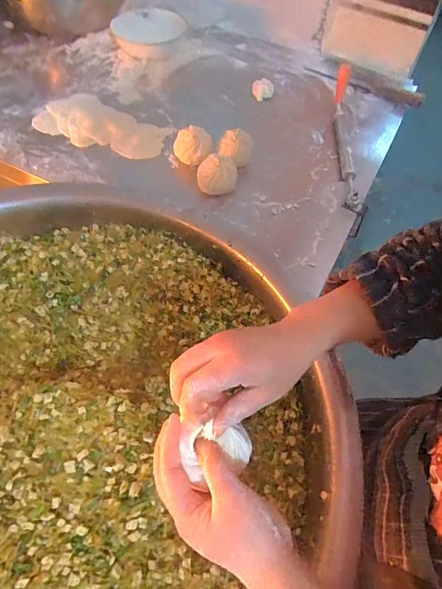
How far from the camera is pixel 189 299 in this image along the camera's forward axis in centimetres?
56.3

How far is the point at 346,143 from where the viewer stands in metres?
0.754

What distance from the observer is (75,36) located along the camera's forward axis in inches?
40.10

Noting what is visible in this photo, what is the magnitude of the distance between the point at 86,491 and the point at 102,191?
431 millimetres

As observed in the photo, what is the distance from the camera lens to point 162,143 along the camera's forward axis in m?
0.756

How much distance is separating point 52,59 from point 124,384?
2.969ft

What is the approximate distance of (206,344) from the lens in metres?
0.318

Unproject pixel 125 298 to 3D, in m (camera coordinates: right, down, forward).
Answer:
(-0.149, 0.006, 0.591)

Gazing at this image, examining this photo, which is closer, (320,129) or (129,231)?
(129,231)

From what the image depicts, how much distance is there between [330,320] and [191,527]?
19.9cm

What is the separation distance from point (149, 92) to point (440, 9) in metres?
0.720

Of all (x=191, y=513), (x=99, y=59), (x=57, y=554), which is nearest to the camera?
(x=191, y=513)

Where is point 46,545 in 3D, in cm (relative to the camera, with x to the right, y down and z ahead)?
(-18.7, 27.2, 41.5)

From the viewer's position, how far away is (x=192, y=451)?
0.316m

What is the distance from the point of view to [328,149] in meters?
0.746

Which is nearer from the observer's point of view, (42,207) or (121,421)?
(121,421)

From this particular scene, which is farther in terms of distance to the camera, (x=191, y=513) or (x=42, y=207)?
(x=42, y=207)

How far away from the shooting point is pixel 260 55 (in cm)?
100.2

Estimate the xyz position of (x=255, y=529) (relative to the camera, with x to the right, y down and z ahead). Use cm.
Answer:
(2.6, 17.0, 26.8)

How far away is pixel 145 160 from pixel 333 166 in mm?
372

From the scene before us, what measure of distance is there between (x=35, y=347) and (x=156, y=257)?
21.1cm

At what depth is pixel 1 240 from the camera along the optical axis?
624mm

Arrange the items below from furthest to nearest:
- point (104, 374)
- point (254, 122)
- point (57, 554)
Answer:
point (254, 122) > point (104, 374) > point (57, 554)
